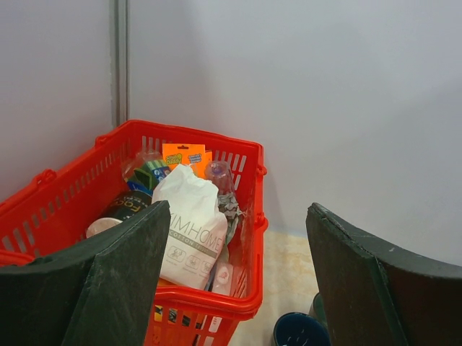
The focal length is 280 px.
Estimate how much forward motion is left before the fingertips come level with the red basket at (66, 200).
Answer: Roughly 16.6 centimetres ahead of the tips.
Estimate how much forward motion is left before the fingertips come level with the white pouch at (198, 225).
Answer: Roughly 12.1 centimetres ahead of the tips.
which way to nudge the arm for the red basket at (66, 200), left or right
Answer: Going by the photo, left.
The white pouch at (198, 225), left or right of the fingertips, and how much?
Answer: 5.4 centimetres to the left to line up with the white pouch at (198, 225).
